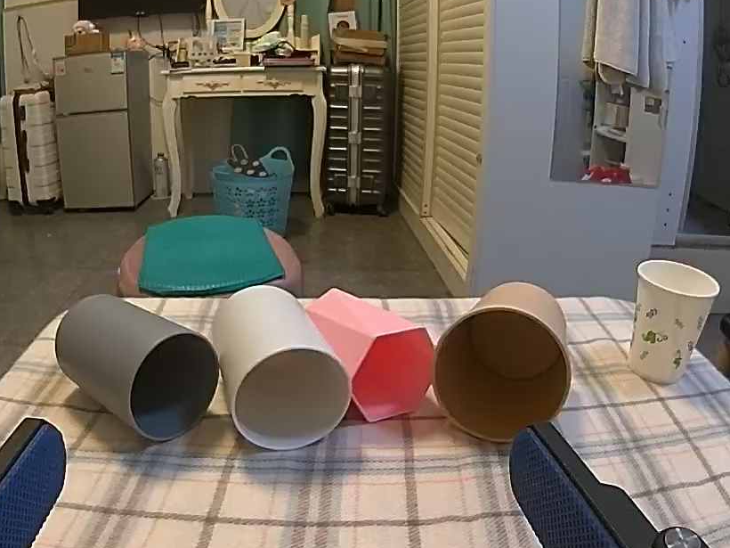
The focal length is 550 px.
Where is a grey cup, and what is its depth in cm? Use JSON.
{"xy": [109, 341], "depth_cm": 31.7}
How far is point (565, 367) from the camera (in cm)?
30.9
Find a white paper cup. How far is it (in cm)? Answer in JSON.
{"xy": [287, 389], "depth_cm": 32.0}
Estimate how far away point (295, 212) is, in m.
2.65
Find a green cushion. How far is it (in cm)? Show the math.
Position in the image: (204, 252)
Endpoints: (142, 260), (273, 249)
Size in pixels = sqrt((273 - 142)**2 + (260 - 249)**2) = 131 px
Real size ~ 18.3 cm
Depth = focal length * real size / size in pixels = 550 * 18.3 / 131 = 76.8 cm
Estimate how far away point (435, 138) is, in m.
2.02
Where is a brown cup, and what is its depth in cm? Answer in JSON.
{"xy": [500, 361], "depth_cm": 38.1}
